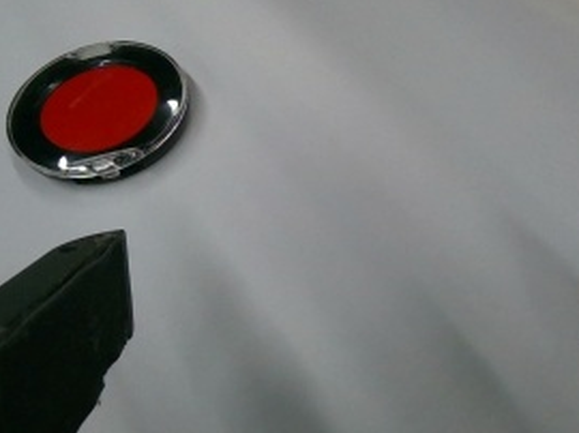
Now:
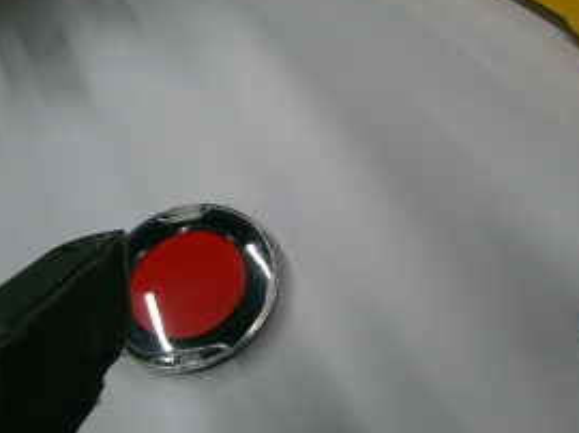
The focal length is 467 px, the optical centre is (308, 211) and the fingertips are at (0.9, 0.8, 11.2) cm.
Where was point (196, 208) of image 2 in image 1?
[105, 46]
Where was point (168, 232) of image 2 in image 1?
[79, 68]
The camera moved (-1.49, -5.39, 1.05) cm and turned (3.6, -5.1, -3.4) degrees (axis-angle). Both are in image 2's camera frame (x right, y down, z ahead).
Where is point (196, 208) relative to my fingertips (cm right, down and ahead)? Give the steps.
In image 1: (105, 46)
Lens distortion: small
With the camera's turn undone = (105, 46) rotated by (-3.6, 5.1, 3.4) degrees = (165, 73)
Parallax in y = 73 − 208 = -135 px
Pixels from centre = 73 − 211 = -138 px
Depth = (focal length × move down − pixels from centre × move ahead) ÷ parallax = (467 × (-5.39) − (-138) × 1.05) ÷ (-135) = (-2517.13 − (-144.9)) ÷ (-135) = -2372.23 ÷ (-135) = 17.6 cm
Right of the camera = (x − centre x) × depth ÷ focal length = (196 − 308) × 17.6 ÷ 467 = -4.2 cm
Down from the camera = (y − centre y) × depth ÷ focal length = (208 − 211) × 17.6 ÷ 467 = -0.1 cm
From the fingertips = (right, down, depth) − fingertips = (-4.2, -0.1, 17.6) − (0.9, 0.8, 11.2) = (-5.1, -0.9, 6.4) cm
Between the fingers? no
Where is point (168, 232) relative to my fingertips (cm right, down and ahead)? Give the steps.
In image 1: (79, 68)
Lens distortion: small
With the camera's turn undone = (79, 68) rotated by (-3.6, 5.1, 3.4) degrees = (139, 93)
Parallax in y = 93 − 232 = -139 px
Pixels from centre = 93 − 211 = -118 px
Depth = (focal length × move down − pixels from centre × move ahead) ÷ parallax = (467 × (-5.39) − (-118) × 1.05) ÷ (-139) = (-2517.13 − (-123.9)) ÷ (-139) = -2393.23 ÷ (-139) = 17.2 cm
Right of the camera = (x − centre x) × depth ÷ focal length = (168 − 308) × 17.2 ÷ 467 = -5.2 cm
Down from the camera = (y − centre y) × depth ÷ focal length = (232 − 211) × 17.2 ÷ 467 = 0.8 cm
From the fingertips = (right, down, depth) − fingertips = (-5.2, 0.8, 17.2) − (0.9, 0.8, 11.2) = (-6.1, 0.0, 6.0) cm
Between the fingers? no
